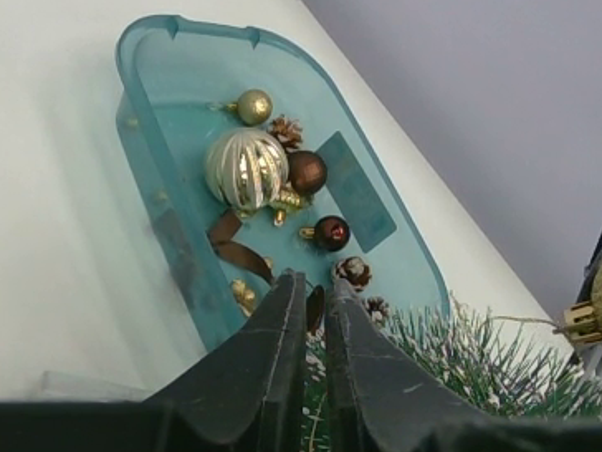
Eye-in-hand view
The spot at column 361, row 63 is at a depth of 95.2 centimeters.
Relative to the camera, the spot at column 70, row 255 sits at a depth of 49.5 centimeters.
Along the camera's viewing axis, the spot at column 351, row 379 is 8.8 centimeters out.
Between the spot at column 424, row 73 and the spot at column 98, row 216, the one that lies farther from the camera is the spot at column 424, row 73.
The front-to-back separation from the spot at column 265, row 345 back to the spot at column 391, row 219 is 53.6 centimeters.
